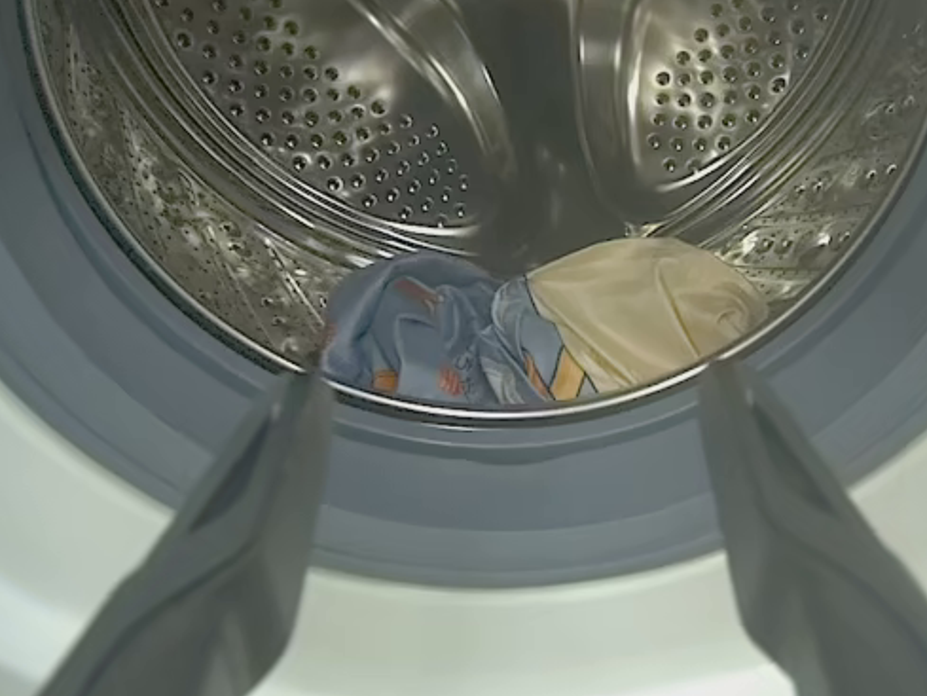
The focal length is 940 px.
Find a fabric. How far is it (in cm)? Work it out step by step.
Position in the image: (647, 300)
Opposite edges: (562, 337), (733, 268)
Span in the image = sqrt((733 - 562)**2 + (337 - 268)**2) = 184 px
Physical span ~ 9.3 cm
Distance from the camera = focal length * physical span / span in the image = 940 * 9.3 / 184 = 47.5 cm
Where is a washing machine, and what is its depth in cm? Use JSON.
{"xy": [791, 31], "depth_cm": 58.5}
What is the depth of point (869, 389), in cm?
29.1
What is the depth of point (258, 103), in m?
0.59
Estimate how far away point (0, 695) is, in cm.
30.9
